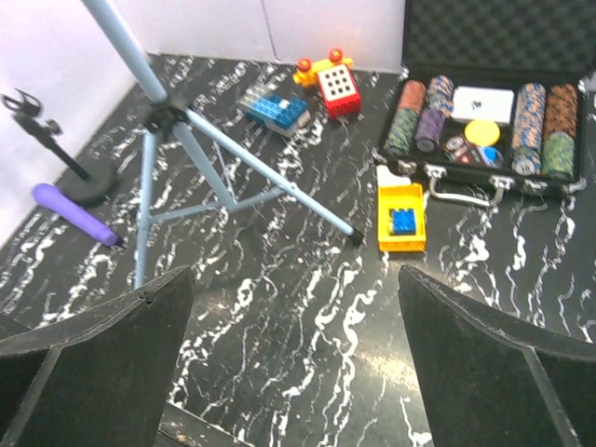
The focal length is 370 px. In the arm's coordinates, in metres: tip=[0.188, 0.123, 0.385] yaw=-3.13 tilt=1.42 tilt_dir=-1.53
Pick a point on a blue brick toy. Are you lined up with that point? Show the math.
Blue brick toy: pixel (402, 218)
Where the gripper would land if lowered vertically: (361, 395)
Gap right in the picture ≈ 0.082 m
Gap up in the picture ≈ 0.226 m
Picture right, in the arm's axes = (cos(yaw), sin(yaw)) = (cos(-3.13), sin(-3.13)) = (-1.000, -0.012)
Picture up, in the arm's axes = (-sin(yaw), cos(yaw)) = (0.012, -1.000)
Move = gap right * picture right + gap up * picture up = 0.082 * (-1.000, -0.012) + 0.226 * (0.012, -1.000) = (-0.079, -0.227) m
New position = tip + move = (0.188, 0.123) + (-0.079, -0.227) = (0.109, -0.104) m
Distance to move = sqrt((-0.079)^2 + (-0.227)^2) = 0.240 m
Lined up (within 0.02 m)? 0.240 >= 0.02, so no
